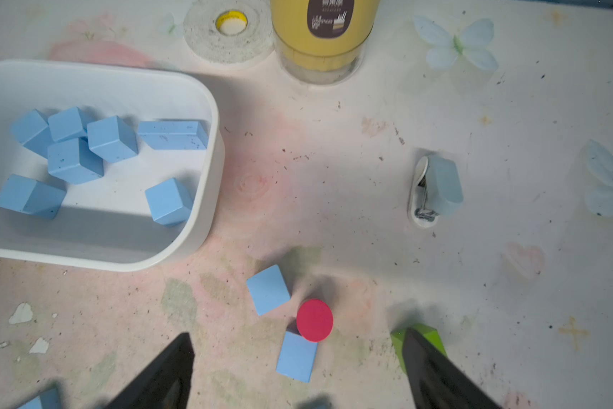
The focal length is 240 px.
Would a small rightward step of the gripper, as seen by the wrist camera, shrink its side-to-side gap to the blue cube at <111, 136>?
no
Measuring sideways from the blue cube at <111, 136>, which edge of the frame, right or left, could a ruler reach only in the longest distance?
right
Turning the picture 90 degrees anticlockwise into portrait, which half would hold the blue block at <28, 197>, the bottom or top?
bottom
